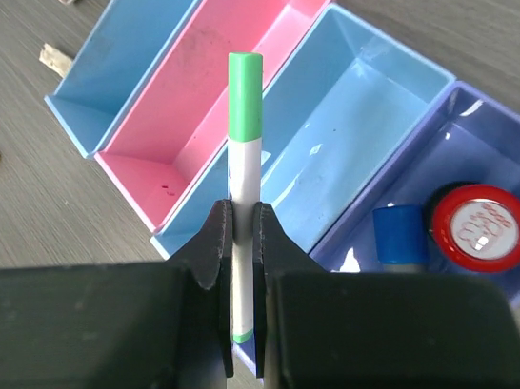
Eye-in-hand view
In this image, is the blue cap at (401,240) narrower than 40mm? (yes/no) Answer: yes
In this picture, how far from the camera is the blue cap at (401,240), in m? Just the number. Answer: 0.200
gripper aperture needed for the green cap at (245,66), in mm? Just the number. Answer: 11
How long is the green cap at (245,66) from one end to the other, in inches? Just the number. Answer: 1.2
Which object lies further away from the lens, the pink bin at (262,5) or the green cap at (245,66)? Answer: pink bin
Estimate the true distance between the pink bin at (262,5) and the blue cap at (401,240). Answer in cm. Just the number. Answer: 18.0
